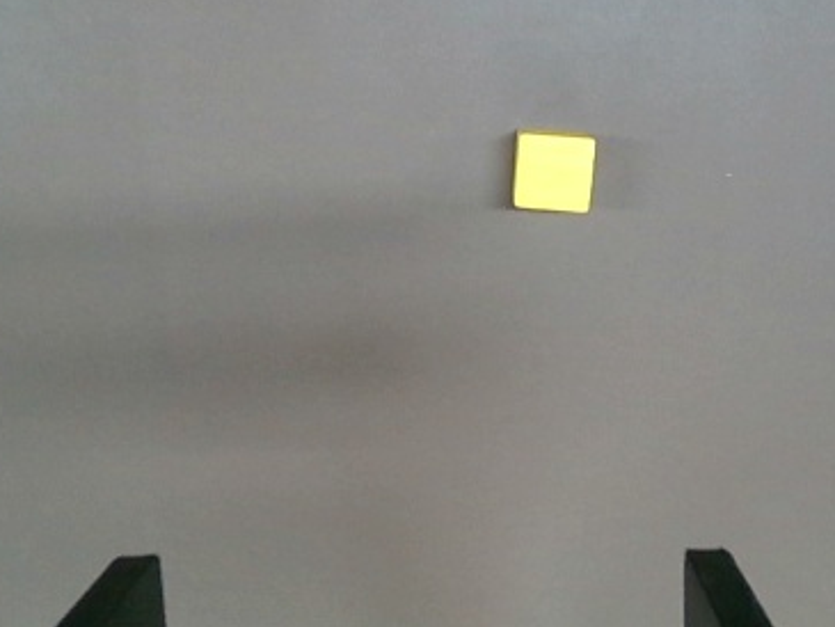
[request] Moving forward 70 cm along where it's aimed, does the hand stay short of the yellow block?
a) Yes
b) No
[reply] b
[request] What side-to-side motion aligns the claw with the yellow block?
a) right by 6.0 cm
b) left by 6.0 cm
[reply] a
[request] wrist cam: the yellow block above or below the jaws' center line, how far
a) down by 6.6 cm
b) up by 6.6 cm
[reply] b
